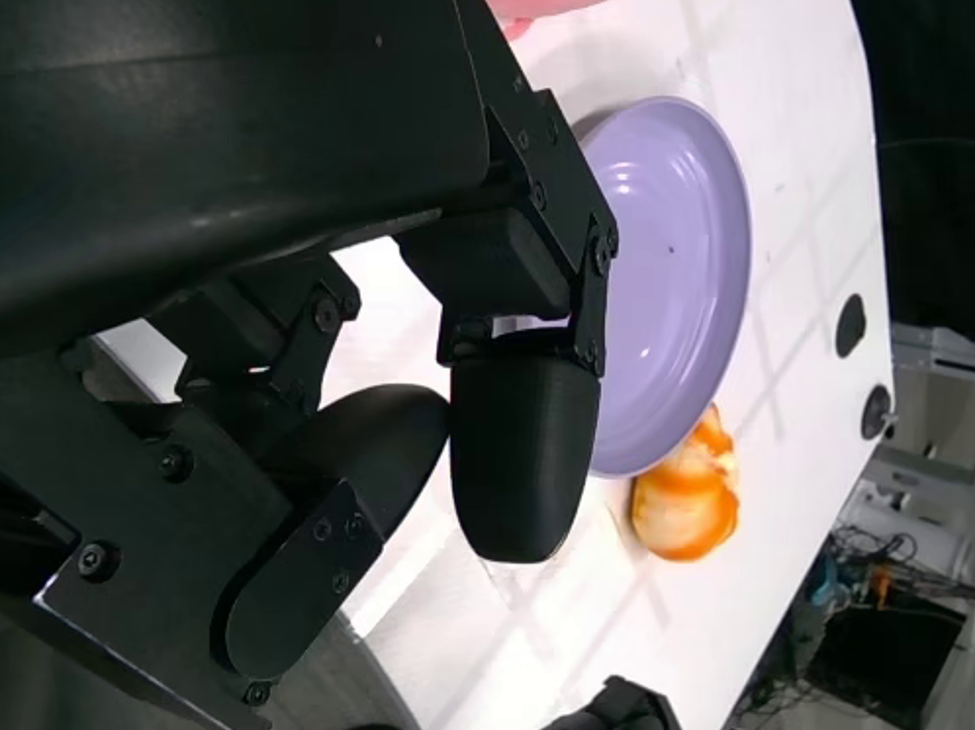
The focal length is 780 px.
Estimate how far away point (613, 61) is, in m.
0.380
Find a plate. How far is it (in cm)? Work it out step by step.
Pixel: (662, 161)
Endpoints: (665, 98), (674, 446)
Size in the image = sqrt((674 - 665)^2 + (446 - 98)^2) = 348 px
True size ≈ 19.1 cm
Depth = focal length * true size / size in the image = 780 * 19.1 / 348 = 42.8 cm
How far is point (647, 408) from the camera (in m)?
0.456
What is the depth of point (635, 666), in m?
0.551
